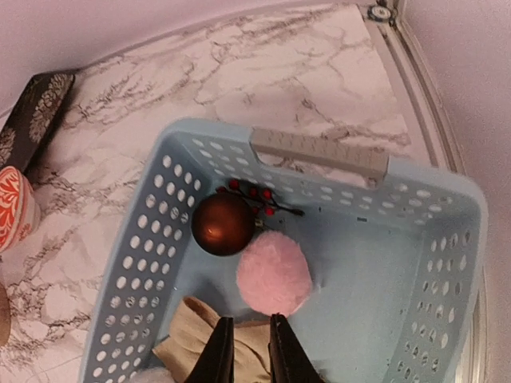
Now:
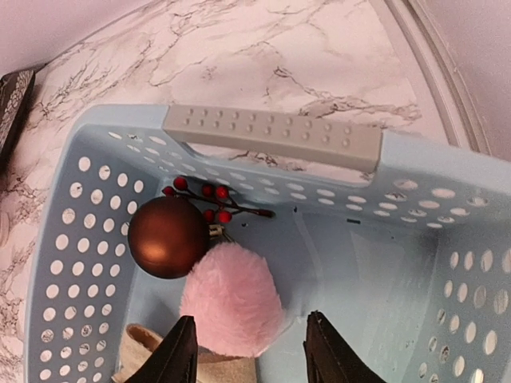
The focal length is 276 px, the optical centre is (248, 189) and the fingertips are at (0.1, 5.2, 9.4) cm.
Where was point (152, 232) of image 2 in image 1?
[216, 218]
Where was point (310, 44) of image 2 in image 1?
[330, 82]
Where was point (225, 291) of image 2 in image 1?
[278, 260]
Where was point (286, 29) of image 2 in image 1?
[310, 69]
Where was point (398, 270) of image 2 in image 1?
[394, 254]
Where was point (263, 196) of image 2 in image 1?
[298, 198]
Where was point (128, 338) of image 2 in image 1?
[185, 307]
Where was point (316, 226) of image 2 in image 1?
[335, 222]
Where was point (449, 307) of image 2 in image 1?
[431, 277]
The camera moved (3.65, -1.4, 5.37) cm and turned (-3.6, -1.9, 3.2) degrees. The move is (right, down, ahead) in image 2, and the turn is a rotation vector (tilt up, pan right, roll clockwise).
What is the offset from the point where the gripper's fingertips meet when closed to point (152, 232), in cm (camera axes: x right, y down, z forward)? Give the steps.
Match in image 1: (216, 218)
Lens distortion: small
With the camera's turn undone = (216, 218) rotated by (3.6, 1.9, -3.2) degrees = (227, 202)
Shift in x = 227 - 152 = 75 px
Pixels from centre = 227 - 248 = -21 px
Depth = (focal length * move right - pixels from centre * move ahead) / shift = (276 * 3.65 - (-21) * 5.37) / 75 = (1007.4 - (-112.77)) / 75 = 1120.17 / 75 = 14.9 cm
Right of the camera ≈ -5.5 cm
Down from the camera ≈ 2.4 cm
From the fingertips = (right, down, depth) - fingertips = (-5.5, 2.4, 14.9) - (0.1, 5.2, 9.4) = (-5.6, -2.8, 5.5) cm
Would closing now pinch that exact spot? no
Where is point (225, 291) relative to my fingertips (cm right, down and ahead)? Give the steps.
Match in image 1: (278, 260)
Lens distortion: small
With the camera's turn undone = (278, 260) rotated by (3.6, 1.9, -3.2) degrees = (290, 240)
Shift in x = 290 - 225 = 65 px
Pixels from centre = 290 - 248 = 42 px
Depth = (focal length * move right - pixels from centre * move ahead) / shift = (276 * 3.65 - 42 * 5.37) / 65 = (1007.4 - 225.54) / 65 = 781.86 / 65 = 12.0 cm
Right of the camera ≈ -1.1 cm
Down from the camera ≈ 4.7 cm
From the fingertips = (right, down, depth) - fingertips = (-1.1, 4.7, 12.0) - (0.1, 5.2, 9.4) = (-1.2, -0.5, 2.6) cm
Would closing now pinch that exact spot? no
